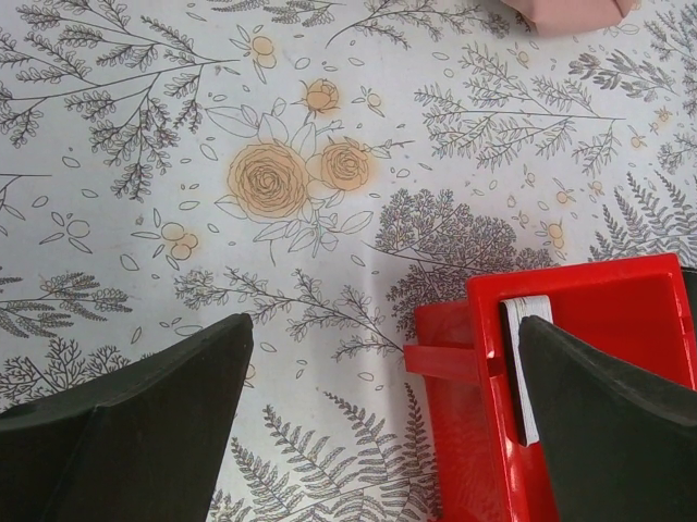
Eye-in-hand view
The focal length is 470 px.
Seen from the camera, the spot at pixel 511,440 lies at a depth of 0.164 m.
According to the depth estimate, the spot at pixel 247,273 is 0.227 m from the camera.
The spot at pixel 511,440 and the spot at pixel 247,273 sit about 0.137 m from each other.
